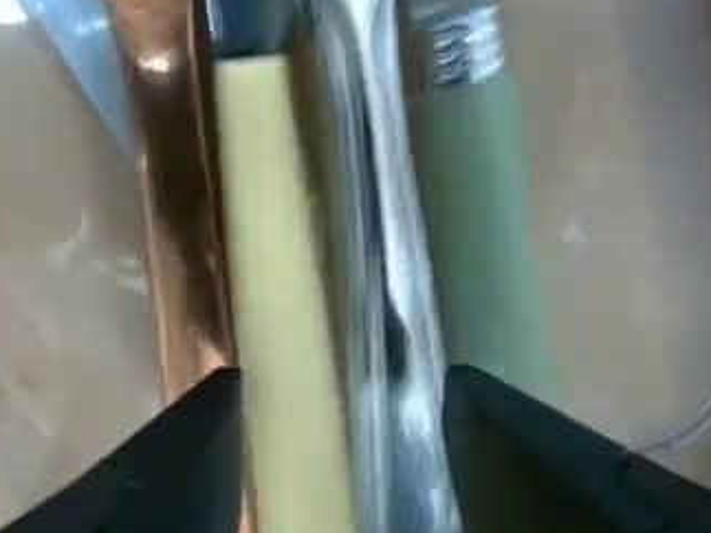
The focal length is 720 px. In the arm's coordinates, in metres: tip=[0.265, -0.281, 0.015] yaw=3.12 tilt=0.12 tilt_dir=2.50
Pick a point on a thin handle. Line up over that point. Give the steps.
Thin handle: at (296, 419)
Going straight down, the gripper lands at: (357, 400)
Error right in the picture ≈ -0.009 m
Error up in the picture ≈ -0.002 m
Picture right, in the arm's axes = (cos(yaw), sin(yaw)) = (cos(3.12), sin(3.12)) = (-1.000, 0.022)
Picture up, in the arm's axes = (-sin(yaw), cos(yaw)) = (-0.022, -1.000)
Move = error right × picture right + error up × picture up = -0.009 × (-1.000, 0.022) + (-0.002) × (-0.022, -1.000) = (0.009, 0.002) m
Target = tip + move = (0.265, -0.281) + (0.009, 0.002) = (0.274, -0.279) m
Distance to move = √(0.009² + 0.002²) = 0.009 m
Lined up before the move (within 0.02 m)? 0.009 < 0.02, so yes
